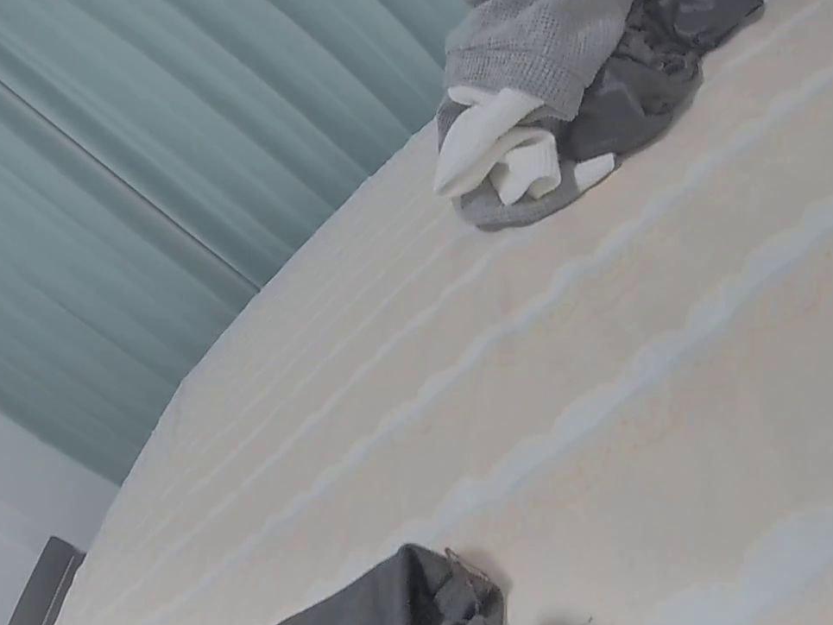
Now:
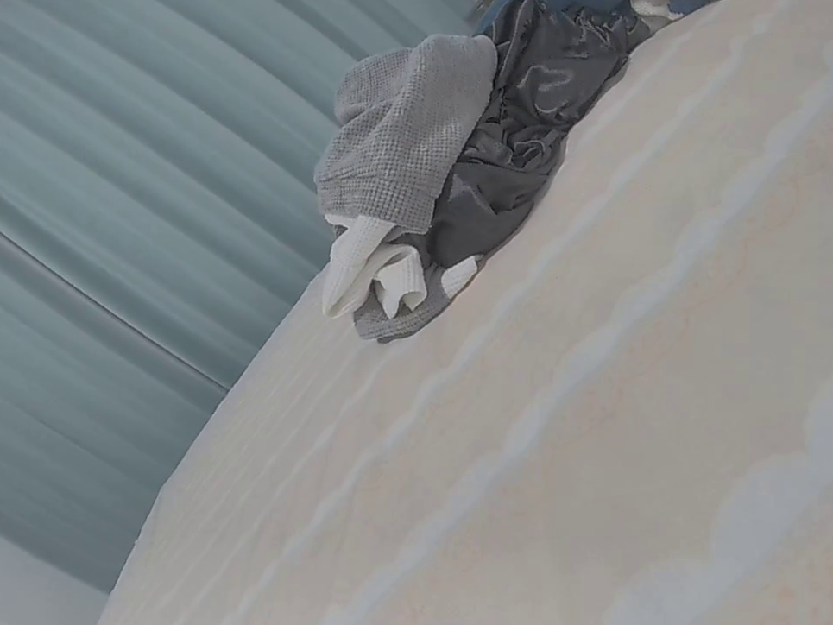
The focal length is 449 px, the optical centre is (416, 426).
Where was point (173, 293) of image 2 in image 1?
[213, 185]
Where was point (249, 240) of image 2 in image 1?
[299, 136]
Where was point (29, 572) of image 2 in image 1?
[40, 459]
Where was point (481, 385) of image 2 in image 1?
[643, 270]
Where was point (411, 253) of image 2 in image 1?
[548, 138]
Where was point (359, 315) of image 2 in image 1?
[468, 199]
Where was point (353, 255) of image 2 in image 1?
[486, 130]
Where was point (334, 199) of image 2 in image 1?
[474, 70]
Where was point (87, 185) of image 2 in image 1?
[134, 65]
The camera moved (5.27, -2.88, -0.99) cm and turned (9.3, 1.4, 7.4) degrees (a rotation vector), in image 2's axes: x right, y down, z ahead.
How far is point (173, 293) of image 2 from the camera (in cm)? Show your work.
Same point in image 1: (213, 185)
Lens distortion: too large to triangulate
Depth: about 144.3 cm
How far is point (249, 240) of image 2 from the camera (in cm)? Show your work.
Same point in image 1: (299, 136)
Lens distortion: too large to triangulate
Depth: about 139.0 cm
